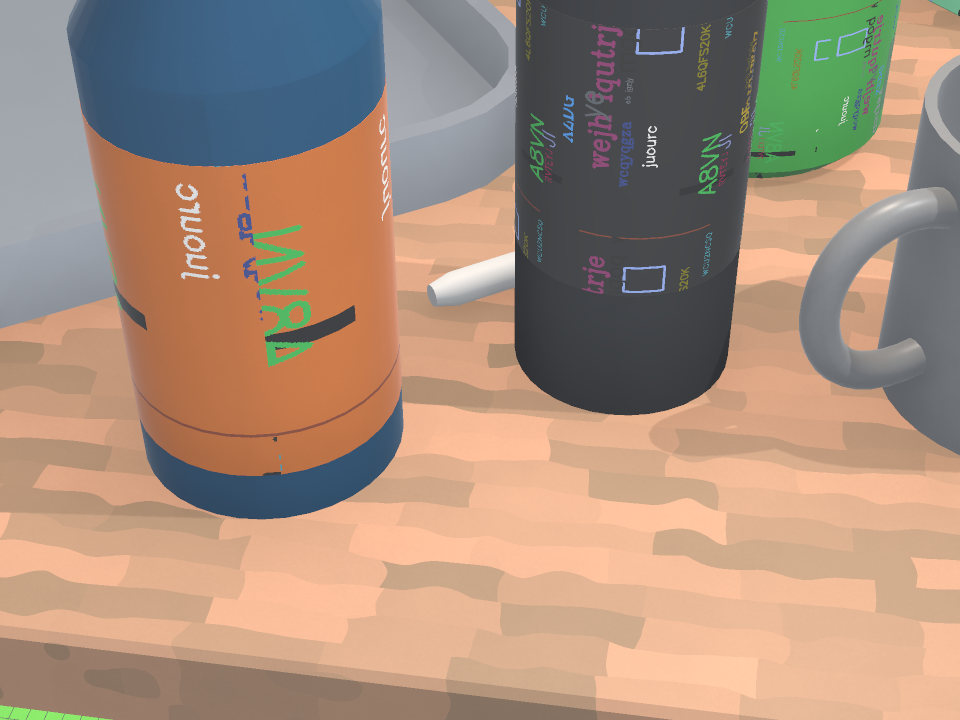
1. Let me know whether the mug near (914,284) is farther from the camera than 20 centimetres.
yes
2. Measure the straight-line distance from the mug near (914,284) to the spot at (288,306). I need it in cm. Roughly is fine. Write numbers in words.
sixteen centimetres
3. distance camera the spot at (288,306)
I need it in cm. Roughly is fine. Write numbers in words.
thirty-seven centimetres
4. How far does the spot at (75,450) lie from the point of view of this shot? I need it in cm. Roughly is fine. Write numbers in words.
forty-three centimetres
